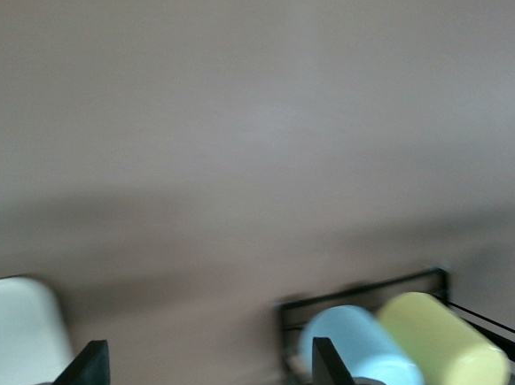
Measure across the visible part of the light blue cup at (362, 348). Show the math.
Physical span ≈ 9.6 cm
Opposite edges: (305, 327), (419, 370)
Span in the image = √((419 - 305)² + (370 - 327)²) = 122 px
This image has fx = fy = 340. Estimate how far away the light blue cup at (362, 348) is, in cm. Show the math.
Depth = focal length × physical span / span in the image = 340 × 9.6 / 122 = 26.8 cm
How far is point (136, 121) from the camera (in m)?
0.333
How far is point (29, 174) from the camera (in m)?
0.319
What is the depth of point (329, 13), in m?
0.360
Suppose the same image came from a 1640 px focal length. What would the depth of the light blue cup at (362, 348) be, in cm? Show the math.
Depth = focal length × physical span / span in the image = 1640 × 9.6 / 122 = 129.0 cm
